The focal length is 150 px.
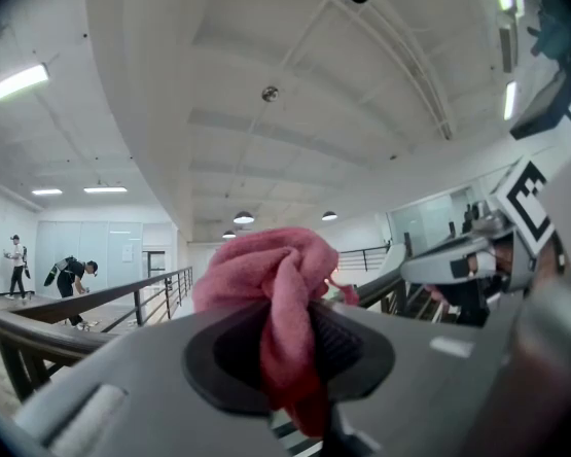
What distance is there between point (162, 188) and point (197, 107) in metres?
1.64

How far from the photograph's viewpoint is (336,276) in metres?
6.60

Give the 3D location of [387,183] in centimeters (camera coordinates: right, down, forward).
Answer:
(338.4, -144.3, 449.1)

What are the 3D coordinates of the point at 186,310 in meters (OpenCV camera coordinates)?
(-2.193, 1.873, 2.908)

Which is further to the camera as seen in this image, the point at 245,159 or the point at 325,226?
the point at 325,226

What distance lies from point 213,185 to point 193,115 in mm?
2596

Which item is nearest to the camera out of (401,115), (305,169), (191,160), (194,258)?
(401,115)

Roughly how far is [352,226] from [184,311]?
20.384 ft

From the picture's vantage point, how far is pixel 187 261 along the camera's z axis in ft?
20.05

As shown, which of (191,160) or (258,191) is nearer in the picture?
(191,160)

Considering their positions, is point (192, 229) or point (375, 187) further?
point (192, 229)

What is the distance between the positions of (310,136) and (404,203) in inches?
140.32

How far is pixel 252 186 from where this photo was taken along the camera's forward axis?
5074mm

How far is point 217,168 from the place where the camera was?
12.221 feet

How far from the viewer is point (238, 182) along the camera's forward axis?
4675 millimetres

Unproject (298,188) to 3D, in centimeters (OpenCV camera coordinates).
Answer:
(51.1, -150.1, 571.0)

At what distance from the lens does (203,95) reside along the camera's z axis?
1819mm

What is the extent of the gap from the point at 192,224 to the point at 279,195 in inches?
164.87

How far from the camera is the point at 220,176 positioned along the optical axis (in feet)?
13.76

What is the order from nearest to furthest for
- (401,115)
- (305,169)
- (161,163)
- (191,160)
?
(161,163) < (401,115) < (191,160) < (305,169)

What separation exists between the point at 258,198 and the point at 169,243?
14.119ft

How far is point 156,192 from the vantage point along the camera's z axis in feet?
5.66

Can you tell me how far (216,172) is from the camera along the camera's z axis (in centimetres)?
372.4
